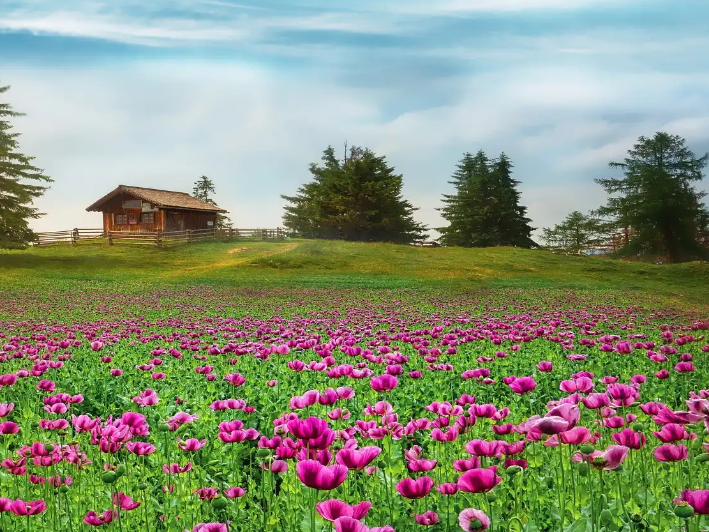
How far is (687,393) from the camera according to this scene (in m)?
6.14

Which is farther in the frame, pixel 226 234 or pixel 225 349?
pixel 226 234

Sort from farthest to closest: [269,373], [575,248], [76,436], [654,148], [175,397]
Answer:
1. [575,248]
2. [654,148]
3. [269,373]
4. [175,397]
5. [76,436]

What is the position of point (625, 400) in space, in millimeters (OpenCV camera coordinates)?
(1319, 669, 3308)

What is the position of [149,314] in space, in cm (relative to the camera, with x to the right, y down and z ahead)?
(-443, 104, 1311)

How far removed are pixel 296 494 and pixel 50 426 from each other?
1630mm

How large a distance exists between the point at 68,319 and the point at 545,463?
10.8 metres

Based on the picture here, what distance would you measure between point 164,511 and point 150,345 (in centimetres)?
560

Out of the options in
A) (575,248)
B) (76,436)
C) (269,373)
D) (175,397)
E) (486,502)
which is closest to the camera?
(486,502)

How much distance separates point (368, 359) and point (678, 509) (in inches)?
170

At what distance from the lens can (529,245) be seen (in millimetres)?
49347

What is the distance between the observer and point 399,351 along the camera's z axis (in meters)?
6.93

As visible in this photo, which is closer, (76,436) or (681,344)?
(76,436)

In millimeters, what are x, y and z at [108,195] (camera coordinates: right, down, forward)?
(-17297, -4965, 42663)

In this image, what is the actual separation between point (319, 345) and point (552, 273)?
1870cm

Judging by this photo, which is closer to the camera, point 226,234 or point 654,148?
point 654,148

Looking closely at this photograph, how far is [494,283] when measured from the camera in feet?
70.6

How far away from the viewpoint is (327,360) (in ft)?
17.1

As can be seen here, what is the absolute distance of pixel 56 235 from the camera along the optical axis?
40.4 m

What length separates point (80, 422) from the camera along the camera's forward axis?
10.7 feet

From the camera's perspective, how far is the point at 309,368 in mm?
5720

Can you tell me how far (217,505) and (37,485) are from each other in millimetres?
1530

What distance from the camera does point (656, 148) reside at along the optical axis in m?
25.5
